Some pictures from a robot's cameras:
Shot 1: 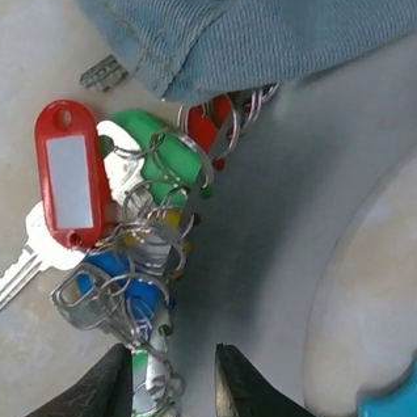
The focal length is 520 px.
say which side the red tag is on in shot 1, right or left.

Left

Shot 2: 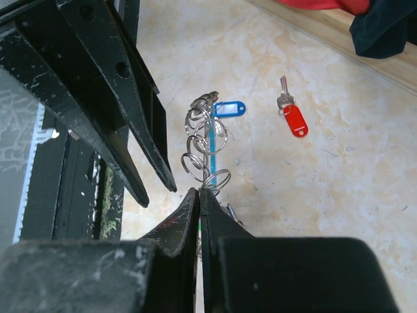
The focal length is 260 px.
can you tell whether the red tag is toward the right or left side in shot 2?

Right

